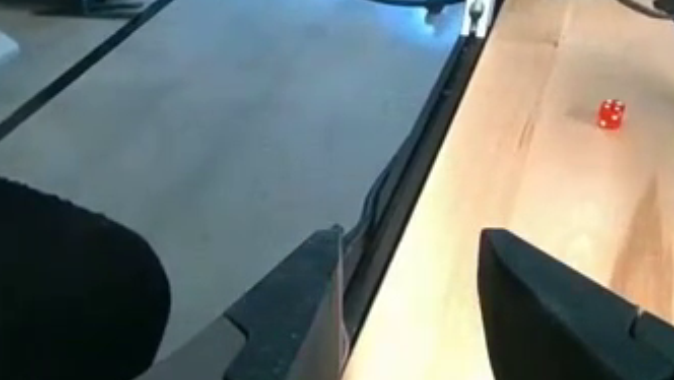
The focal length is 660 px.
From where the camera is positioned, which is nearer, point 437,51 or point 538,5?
point 538,5

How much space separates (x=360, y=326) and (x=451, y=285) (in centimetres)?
4.9

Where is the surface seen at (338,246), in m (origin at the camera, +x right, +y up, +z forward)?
(0.000, -0.008, 0.100)

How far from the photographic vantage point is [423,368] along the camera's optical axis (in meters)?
0.292

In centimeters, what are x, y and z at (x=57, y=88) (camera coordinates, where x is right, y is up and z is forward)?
(-86.8, 31.8, 204.7)

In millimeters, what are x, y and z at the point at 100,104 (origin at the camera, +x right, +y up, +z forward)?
(-707, 257, 1973)

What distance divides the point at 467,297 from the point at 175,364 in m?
0.267

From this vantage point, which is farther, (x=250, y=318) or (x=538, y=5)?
(x=538, y=5)

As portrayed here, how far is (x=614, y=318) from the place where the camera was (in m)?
0.073

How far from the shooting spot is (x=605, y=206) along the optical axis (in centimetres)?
35.3

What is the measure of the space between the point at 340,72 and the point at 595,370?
6.431 ft

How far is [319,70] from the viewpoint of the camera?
200.8 centimetres

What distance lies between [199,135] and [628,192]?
1.554 metres

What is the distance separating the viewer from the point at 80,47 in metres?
2.255

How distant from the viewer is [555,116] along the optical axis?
414 millimetres

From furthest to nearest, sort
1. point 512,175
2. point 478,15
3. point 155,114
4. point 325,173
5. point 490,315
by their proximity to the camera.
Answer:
point 155,114 → point 325,173 → point 478,15 → point 512,175 → point 490,315

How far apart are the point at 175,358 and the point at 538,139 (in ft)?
1.192

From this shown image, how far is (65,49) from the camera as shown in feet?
7.391

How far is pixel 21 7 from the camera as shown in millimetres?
2534

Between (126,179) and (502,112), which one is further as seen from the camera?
(126,179)

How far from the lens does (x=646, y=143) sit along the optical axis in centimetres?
38.7

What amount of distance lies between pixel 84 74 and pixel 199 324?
1.147m

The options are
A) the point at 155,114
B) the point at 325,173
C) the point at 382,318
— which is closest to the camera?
the point at 382,318
